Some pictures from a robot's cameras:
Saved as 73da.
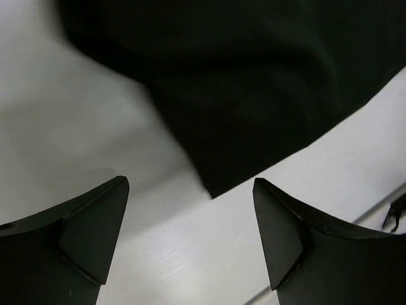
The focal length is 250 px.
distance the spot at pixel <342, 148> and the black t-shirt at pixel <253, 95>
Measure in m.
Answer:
0.176 m
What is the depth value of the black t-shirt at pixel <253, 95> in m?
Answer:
0.179 m
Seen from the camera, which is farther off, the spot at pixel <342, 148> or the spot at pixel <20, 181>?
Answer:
the spot at pixel <342, 148>
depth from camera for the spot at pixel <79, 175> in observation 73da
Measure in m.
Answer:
0.157 m
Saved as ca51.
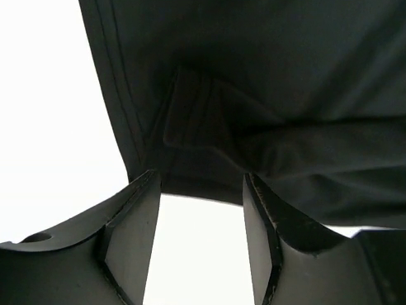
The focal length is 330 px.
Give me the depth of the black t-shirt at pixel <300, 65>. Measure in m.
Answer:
0.158 m
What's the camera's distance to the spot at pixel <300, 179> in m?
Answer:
0.202 m
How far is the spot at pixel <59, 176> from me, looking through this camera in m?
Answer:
0.238 m
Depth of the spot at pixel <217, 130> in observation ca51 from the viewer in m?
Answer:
0.182 m
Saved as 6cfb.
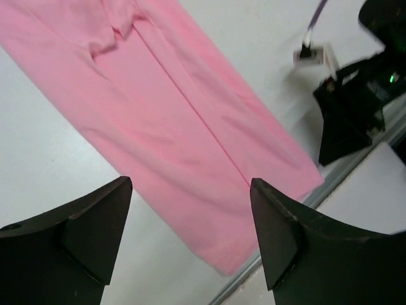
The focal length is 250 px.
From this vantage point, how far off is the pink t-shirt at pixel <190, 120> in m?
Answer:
0.377 m
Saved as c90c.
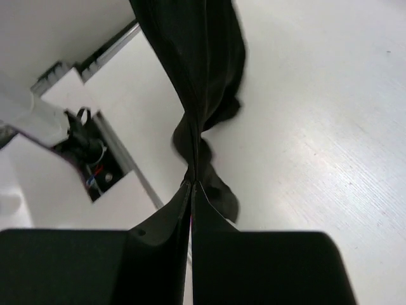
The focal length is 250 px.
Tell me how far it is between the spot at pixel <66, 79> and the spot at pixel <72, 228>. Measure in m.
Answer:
0.430 m
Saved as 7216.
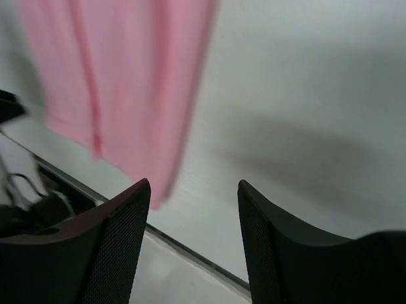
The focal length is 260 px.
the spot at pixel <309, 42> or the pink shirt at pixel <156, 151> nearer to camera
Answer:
the spot at pixel <309, 42>
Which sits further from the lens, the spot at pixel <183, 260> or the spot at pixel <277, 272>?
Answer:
the spot at pixel <183, 260>
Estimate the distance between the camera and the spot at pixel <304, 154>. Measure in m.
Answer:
0.174 m
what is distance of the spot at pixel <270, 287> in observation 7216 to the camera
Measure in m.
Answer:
0.076 m
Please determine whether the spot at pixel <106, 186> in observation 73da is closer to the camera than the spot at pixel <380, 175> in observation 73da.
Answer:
yes
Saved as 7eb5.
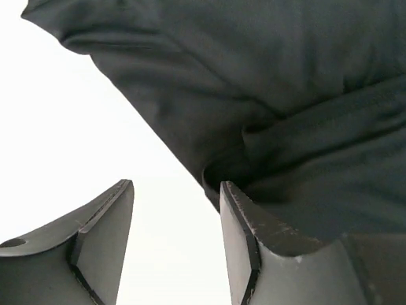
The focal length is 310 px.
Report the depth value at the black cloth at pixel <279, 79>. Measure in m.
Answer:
0.211 m
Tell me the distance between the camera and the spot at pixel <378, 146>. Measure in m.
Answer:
0.225 m
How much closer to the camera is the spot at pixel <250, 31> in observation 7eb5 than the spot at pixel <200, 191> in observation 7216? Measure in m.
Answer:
0.059 m
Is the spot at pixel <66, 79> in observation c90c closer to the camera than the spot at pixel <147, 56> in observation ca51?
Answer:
no
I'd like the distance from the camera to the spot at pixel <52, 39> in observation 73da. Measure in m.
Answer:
0.117 m
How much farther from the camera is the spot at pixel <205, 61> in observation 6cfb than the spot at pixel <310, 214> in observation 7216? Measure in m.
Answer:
0.197 m
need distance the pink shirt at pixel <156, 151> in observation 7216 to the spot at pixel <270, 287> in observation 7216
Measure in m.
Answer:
0.206 m
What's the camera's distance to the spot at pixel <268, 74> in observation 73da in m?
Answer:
0.176 m
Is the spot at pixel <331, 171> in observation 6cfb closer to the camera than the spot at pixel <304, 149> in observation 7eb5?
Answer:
no
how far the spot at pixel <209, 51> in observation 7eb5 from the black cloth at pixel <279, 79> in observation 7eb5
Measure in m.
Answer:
0.051 m
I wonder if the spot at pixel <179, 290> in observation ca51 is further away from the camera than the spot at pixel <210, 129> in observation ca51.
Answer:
yes
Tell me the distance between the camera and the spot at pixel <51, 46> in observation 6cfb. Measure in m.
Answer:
0.358 m
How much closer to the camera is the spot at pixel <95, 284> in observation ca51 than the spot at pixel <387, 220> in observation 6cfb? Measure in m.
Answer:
0.336 m
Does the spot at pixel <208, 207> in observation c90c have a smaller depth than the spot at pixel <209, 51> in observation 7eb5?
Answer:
yes
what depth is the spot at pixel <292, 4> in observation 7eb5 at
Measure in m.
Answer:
0.194 m
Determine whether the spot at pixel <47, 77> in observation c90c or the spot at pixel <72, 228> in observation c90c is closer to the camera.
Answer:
the spot at pixel <72, 228> in observation c90c
